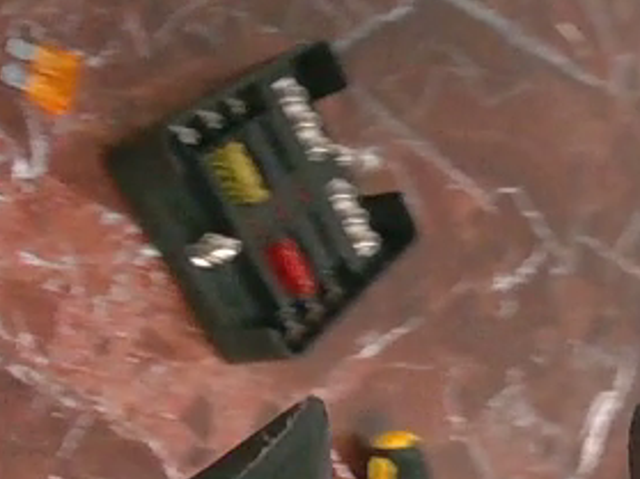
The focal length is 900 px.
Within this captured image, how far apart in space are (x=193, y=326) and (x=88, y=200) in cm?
5.3

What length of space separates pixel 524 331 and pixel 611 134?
17.4 centimetres

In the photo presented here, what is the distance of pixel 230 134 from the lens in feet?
0.99

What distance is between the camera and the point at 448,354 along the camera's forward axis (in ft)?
1.32

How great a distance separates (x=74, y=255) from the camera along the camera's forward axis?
284mm

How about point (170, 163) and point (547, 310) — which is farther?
point (547, 310)

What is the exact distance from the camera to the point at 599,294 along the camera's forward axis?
515mm

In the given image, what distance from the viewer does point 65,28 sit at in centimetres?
29.5

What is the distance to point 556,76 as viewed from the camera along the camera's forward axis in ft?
1.68

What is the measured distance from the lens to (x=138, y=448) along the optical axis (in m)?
0.29

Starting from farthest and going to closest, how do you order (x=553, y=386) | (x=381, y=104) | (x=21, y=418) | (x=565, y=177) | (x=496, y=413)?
(x=565, y=177), (x=553, y=386), (x=496, y=413), (x=381, y=104), (x=21, y=418)

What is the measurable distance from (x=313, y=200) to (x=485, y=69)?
17.8 cm

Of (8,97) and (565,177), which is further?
(565,177)

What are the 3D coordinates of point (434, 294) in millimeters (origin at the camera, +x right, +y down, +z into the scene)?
(52, 25, 402)

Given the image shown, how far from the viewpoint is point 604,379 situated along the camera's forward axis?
502 millimetres

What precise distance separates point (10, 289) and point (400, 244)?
0.458ft

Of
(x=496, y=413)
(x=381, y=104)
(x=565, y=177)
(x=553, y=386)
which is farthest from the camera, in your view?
(x=565, y=177)

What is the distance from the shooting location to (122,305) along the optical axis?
29.2 centimetres

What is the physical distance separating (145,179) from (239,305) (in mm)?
51

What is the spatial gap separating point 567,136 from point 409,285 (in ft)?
0.59

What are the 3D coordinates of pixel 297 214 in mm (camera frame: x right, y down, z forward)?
(-7, -8, 315)

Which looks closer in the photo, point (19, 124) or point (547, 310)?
point (19, 124)

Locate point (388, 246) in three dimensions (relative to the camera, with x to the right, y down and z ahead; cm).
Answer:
(2.7, 0.3, 34.6)
